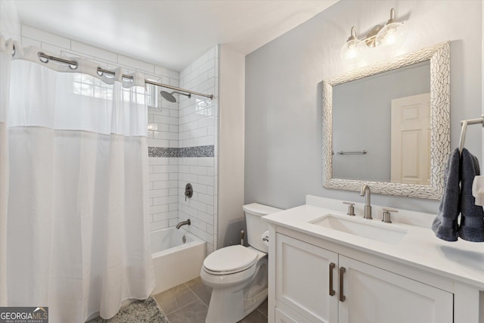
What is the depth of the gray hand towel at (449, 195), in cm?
74.7
